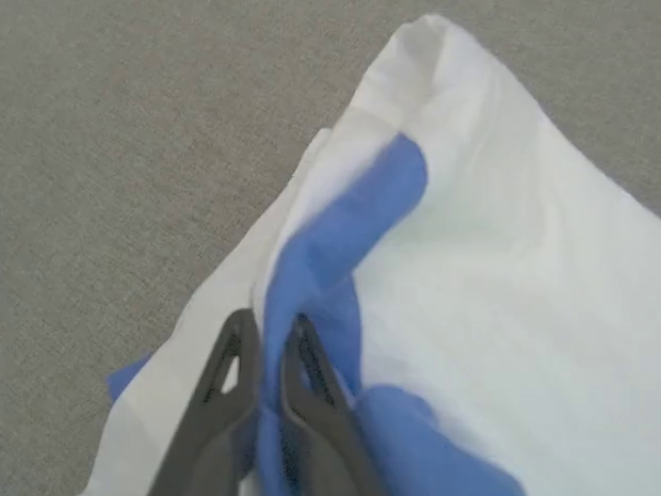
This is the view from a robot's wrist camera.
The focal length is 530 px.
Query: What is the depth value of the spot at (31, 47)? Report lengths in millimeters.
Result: ~296 mm
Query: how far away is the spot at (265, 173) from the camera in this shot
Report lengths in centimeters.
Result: ~23.7 cm
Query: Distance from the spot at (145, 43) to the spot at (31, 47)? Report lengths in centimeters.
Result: ~7.5 cm
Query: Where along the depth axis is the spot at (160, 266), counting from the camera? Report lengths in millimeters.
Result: ~217 mm
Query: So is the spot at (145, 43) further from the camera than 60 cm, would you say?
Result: no
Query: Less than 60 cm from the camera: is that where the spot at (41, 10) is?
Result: yes
